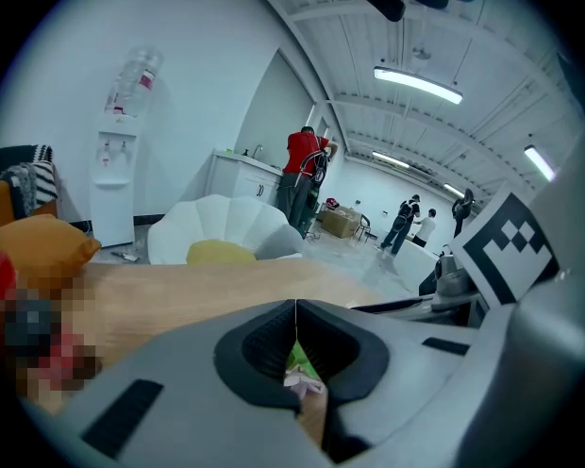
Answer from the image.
**Guess how far point (384, 142) is from the lens.**
10.2 feet

**Estimate the depth separation of point (350, 111) relative to point (288, 148).**
3.3 feet

**Point (288, 148) to point (358, 192), how far?**
11.1 feet

**Looking at this photo, is point (342, 295) or point (277, 226) farther from where the picture was taken?**
point (277, 226)

**what depth is point (358, 192) at**
13.6 feet

**Where along the depth axis is point (252, 192), counting from the camera?**
4.4 feet

**Please estimate how far point (384, 142) lies from point (342, 295).**
14.8 feet

